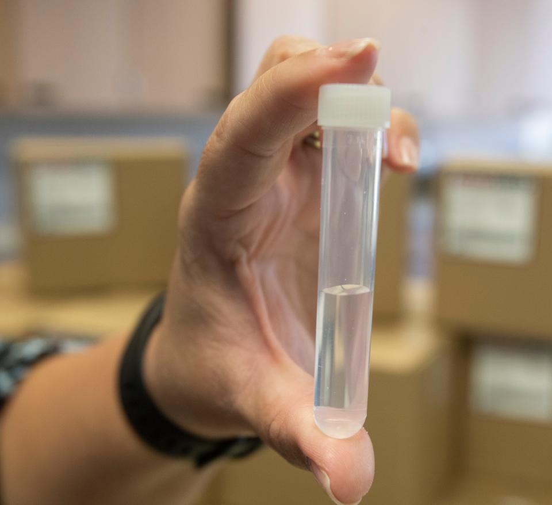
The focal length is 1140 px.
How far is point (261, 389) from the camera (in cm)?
36.0
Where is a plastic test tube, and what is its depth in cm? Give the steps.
Position in the image: (348, 251)
Edge pixels: (340, 437), (354, 84)
Size in pixels = sqrt((354 - 340)^2 + (437 - 84)^2) = 353 px
Actual size: about 9.6 cm
Depth = focal length * actual size / size in pixels = 1140 * 9.6 / 353 = 31.0 cm
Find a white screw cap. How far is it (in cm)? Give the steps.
Position in the image: (354, 106)
Edge pixels: (318, 104), (390, 107)
Size in pixels = sqrt((390 - 318)^2 + (107 - 104)^2) = 72 px
Actual size: about 1.9 cm
Depth = focal length * actual size / size in pixels = 1140 * 1.9 / 72 = 30.1 cm
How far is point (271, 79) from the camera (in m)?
0.313
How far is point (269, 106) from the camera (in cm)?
31.7
